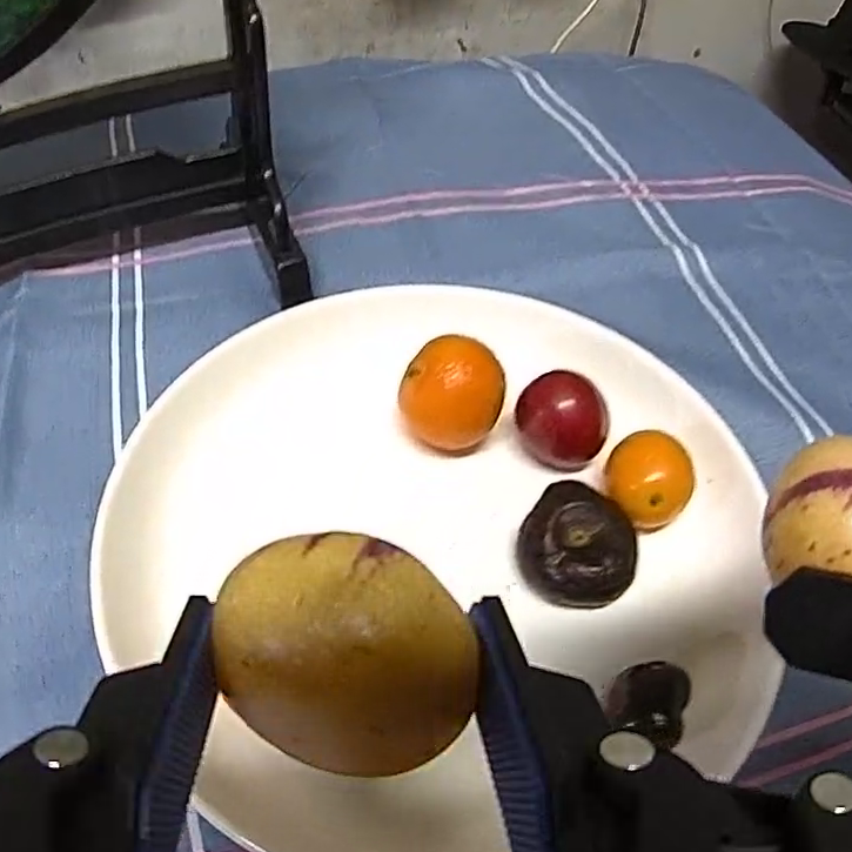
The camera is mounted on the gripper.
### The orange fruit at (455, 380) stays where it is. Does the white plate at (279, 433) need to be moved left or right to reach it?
Right.

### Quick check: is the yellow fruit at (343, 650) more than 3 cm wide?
Yes.

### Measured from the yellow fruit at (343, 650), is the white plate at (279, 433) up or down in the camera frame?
Up.

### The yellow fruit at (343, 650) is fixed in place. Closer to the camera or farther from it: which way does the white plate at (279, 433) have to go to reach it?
Closer.

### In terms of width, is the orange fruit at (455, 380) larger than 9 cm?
No.

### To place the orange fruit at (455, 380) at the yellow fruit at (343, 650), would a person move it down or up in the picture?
Down.

